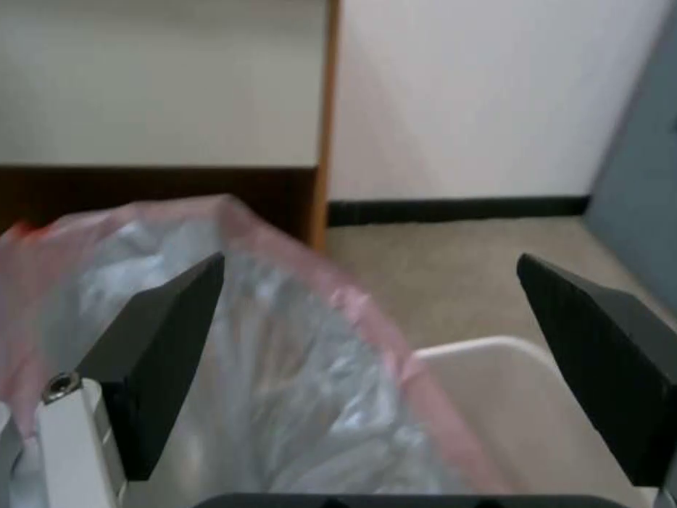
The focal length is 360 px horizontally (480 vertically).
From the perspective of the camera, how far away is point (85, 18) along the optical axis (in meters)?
0.288

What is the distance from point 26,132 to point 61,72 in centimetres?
5.8

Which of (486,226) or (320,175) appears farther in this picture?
(486,226)

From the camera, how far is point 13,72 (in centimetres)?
29.4

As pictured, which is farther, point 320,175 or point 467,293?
point 467,293

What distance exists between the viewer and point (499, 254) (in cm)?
87.3

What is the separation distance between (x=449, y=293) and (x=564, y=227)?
466 mm

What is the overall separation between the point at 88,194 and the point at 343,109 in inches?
18.99

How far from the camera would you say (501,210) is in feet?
3.094

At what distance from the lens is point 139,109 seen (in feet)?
1.077

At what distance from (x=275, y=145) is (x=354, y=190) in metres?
0.461

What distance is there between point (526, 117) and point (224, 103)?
2.458ft

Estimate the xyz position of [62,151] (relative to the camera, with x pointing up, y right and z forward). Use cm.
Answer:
(7.2, -25.9, 33.0)

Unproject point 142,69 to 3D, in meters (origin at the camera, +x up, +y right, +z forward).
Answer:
(0.123, -0.174, 0.314)

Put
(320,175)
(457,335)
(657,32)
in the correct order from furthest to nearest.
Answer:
(657,32)
(457,335)
(320,175)

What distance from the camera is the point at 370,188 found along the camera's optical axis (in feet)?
2.722

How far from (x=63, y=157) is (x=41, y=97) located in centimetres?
4.3

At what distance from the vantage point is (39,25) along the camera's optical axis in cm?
28.4

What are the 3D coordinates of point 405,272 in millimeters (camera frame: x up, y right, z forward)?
(-30, 149, 792)

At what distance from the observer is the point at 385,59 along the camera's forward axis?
27.57 inches

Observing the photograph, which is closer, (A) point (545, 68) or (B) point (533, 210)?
(A) point (545, 68)

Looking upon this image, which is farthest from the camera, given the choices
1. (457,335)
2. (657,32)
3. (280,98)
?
(657,32)

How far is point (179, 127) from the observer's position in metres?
0.344
